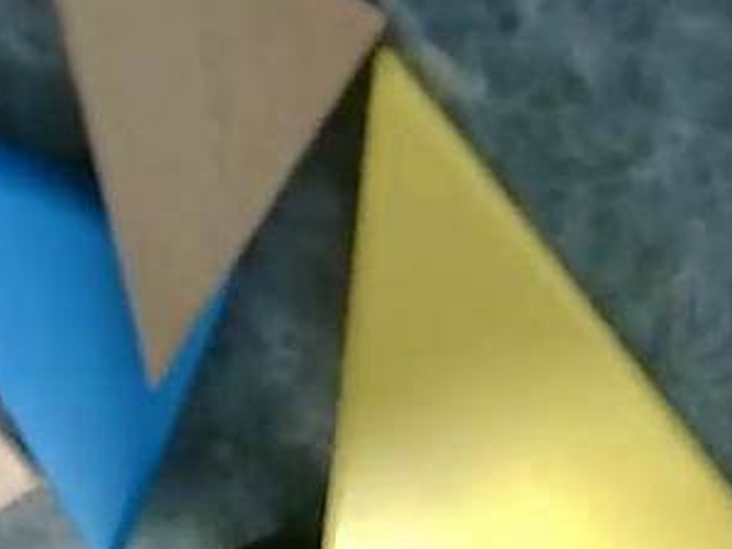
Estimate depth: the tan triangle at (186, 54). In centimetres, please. 8.6 centimetres
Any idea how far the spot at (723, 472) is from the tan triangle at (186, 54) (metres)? 0.065 metres
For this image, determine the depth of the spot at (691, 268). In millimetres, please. 101 millimetres
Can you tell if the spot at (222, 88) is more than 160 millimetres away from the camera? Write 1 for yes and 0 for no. 0
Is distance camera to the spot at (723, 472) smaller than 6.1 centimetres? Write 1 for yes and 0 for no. 0
